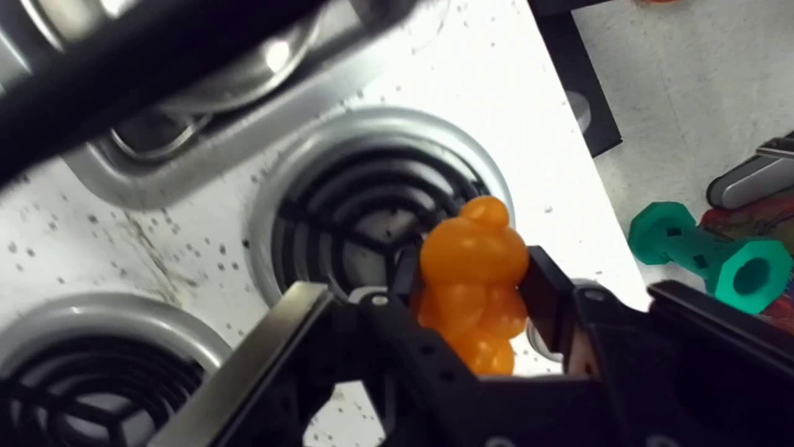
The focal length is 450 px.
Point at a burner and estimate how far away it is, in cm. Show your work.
Position in the image: (384, 169)
Edge pixels: (252, 263), (467, 136)
Size in the image = sqrt((467 - 252)^2 + (263 - 136)^2) = 250 px
True size: about 12.4 cm
Depth = focal length * true size / size in the image = 450 * 12.4 / 250 = 22.3 cm
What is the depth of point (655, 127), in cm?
86.5
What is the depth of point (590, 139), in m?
0.81
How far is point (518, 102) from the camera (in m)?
0.22
